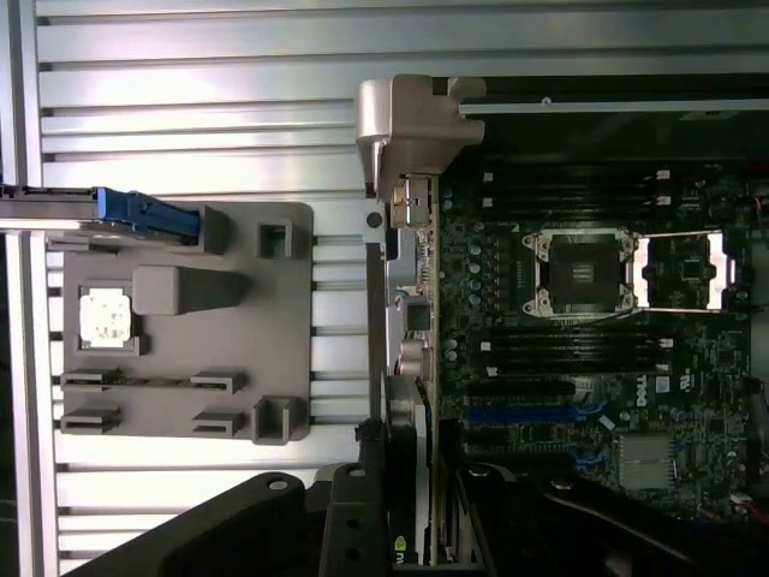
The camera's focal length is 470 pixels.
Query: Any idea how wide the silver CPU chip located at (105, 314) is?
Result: Maybe 45 millimetres.
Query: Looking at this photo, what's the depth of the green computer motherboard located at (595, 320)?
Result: The depth is 394 millimetres.
